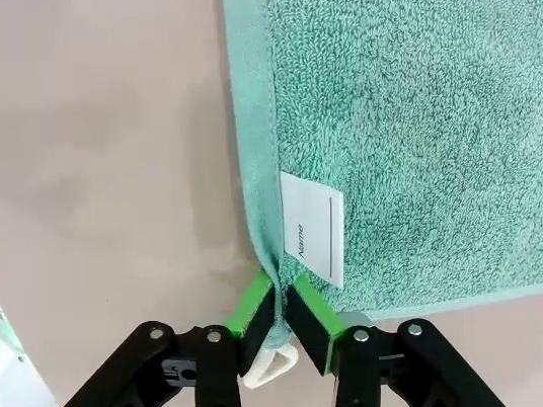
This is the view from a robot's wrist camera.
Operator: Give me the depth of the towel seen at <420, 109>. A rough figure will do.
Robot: 12 cm
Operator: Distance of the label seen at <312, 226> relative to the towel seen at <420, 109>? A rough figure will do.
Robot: 6 cm
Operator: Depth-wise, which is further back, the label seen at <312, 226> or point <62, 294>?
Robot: point <62, 294>
